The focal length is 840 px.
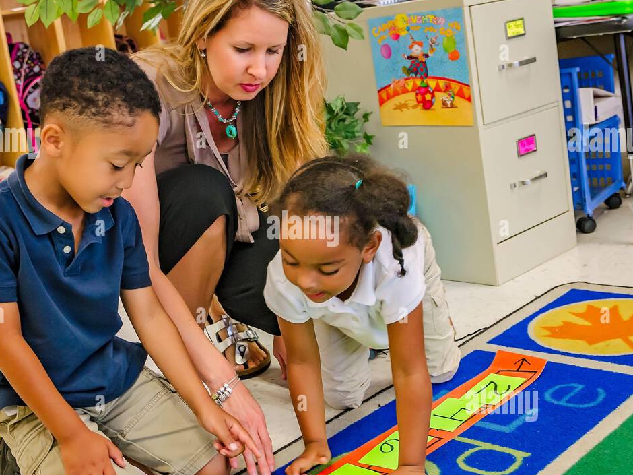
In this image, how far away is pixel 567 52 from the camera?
3.06 metres

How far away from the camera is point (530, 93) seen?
2318 mm

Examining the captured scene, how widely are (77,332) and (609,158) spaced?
204 centimetres

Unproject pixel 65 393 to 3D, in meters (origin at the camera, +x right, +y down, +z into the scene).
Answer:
(-0.38, 0.24, 1.28)

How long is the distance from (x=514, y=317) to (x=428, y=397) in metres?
0.72

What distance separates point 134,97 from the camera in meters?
1.17

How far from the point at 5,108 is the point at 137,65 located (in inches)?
112

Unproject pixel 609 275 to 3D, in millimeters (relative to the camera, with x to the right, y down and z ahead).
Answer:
(747, 97, 2165)

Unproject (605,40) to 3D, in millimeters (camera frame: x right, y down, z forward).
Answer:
(1014, -693, 3003)

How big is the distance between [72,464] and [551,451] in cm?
73

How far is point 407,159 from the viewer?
7.71 ft

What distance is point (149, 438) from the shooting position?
1354 millimetres

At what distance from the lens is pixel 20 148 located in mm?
3970

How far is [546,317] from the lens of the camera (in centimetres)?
191

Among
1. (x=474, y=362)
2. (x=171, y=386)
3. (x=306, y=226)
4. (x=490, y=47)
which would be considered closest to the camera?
(x=306, y=226)

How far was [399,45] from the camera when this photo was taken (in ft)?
7.44

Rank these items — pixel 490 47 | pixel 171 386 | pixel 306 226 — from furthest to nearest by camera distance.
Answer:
pixel 490 47 → pixel 171 386 → pixel 306 226

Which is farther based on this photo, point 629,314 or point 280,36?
point 629,314

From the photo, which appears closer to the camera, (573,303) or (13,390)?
(13,390)

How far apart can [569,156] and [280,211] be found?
1.64 meters

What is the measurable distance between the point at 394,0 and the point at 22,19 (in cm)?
246

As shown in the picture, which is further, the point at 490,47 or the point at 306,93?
the point at 490,47

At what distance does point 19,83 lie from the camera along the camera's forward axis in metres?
3.92
